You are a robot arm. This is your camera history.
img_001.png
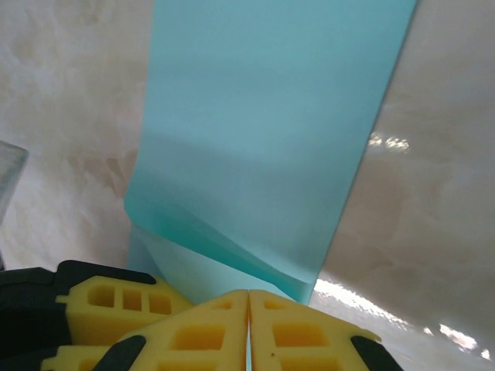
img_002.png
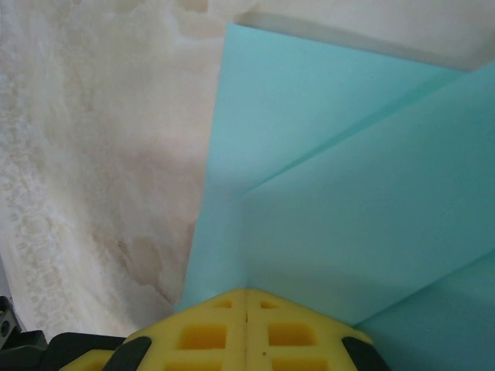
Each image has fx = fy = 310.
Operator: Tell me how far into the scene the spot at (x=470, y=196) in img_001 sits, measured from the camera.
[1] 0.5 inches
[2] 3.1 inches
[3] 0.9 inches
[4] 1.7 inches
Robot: [2]
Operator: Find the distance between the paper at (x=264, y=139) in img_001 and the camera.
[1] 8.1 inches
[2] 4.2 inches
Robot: [2]
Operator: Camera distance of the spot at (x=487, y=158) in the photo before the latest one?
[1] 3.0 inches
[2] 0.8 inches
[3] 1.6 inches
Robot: [1]
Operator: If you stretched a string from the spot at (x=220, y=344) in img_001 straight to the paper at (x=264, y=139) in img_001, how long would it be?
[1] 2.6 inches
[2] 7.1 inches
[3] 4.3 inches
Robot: [1]
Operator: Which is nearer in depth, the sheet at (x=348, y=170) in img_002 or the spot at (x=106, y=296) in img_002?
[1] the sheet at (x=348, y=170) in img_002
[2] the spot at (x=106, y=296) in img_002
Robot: [1]
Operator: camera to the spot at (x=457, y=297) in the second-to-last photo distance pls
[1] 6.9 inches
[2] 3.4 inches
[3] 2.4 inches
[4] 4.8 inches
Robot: [2]
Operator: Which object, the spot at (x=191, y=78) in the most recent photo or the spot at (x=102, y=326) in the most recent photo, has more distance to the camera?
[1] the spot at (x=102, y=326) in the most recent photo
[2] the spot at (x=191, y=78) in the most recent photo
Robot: [1]
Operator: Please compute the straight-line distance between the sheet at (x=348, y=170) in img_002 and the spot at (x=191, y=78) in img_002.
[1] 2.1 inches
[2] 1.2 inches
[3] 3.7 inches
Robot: [1]
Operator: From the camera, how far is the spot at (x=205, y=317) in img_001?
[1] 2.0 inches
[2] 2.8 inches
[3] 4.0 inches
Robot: [2]
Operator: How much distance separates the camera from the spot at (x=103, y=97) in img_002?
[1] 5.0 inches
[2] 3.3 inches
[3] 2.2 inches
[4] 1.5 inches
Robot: [1]
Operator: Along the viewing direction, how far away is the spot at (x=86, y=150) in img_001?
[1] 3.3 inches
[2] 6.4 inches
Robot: [2]
